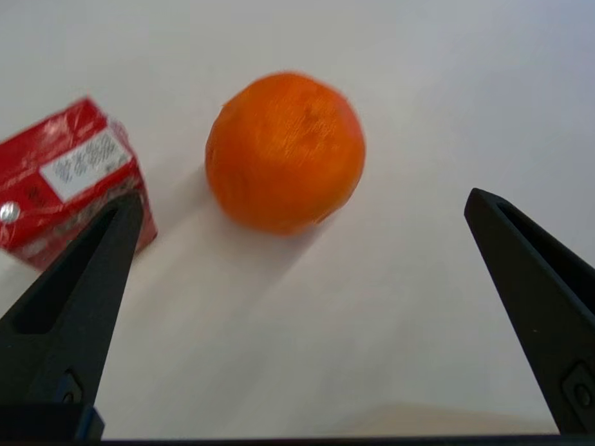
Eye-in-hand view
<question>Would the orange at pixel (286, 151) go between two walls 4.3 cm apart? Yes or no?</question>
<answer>No.</answer>
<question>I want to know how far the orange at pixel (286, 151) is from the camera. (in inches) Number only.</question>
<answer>6.7</answer>
